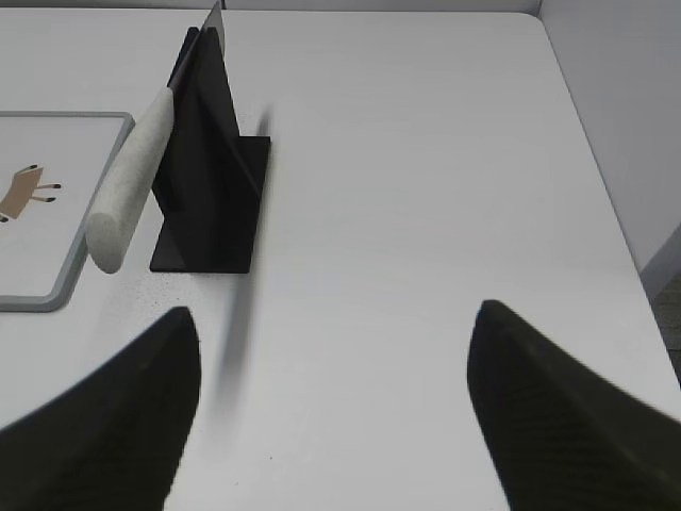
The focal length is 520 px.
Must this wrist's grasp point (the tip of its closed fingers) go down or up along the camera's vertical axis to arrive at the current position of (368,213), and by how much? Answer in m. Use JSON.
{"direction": "up", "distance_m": 0.045}

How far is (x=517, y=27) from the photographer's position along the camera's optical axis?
0.617m

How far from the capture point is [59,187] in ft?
1.510

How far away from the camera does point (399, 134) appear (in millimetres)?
508

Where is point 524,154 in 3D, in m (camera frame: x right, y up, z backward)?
(0.169, 0.076, -0.489)

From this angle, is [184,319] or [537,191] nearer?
[184,319]

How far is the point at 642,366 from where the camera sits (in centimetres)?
36.3

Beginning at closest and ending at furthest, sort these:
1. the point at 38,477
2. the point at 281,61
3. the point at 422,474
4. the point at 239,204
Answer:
the point at 38,477
the point at 422,474
the point at 239,204
the point at 281,61

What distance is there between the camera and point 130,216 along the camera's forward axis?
0.267 meters

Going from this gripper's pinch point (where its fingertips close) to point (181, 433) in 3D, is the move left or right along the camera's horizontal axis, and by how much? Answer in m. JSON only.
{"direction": "left", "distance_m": 0.032}

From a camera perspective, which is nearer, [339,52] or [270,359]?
[270,359]

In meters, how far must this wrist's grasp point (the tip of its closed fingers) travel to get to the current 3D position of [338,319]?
0.266

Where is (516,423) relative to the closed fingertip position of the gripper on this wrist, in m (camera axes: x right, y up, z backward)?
(0.033, -0.009, 0.025)

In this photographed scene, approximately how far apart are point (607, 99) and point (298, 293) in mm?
328

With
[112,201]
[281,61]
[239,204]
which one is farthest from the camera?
[281,61]

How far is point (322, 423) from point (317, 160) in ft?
0.795

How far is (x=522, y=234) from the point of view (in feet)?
1.418

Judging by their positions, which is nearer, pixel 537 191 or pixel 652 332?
pixel 652 332

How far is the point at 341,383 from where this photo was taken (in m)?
0.356

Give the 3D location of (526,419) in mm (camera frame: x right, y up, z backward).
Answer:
(32, -32, -92)

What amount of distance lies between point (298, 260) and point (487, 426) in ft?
1.031

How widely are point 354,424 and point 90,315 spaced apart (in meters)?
0.210

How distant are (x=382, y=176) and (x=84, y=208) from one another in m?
0.258

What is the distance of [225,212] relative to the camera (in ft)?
1.440

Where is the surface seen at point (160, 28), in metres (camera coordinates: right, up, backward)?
(-0.212, 0.242, -0.612)

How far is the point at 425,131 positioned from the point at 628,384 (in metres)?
0.279

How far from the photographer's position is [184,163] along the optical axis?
0.348 m
